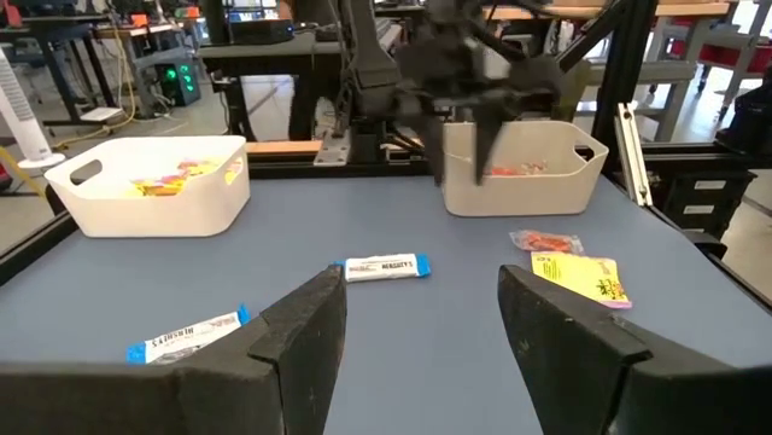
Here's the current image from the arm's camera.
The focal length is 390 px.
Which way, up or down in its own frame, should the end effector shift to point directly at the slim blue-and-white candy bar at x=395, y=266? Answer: Down
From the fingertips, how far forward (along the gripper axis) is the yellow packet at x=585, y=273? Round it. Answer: Around 23 centimeters
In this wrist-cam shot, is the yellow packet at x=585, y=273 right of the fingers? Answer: Yes
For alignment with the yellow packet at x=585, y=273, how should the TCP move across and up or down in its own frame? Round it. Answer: 17 centimeters right, 11 centimeters down
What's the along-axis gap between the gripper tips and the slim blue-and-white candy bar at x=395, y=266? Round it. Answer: Around 25 centimeters
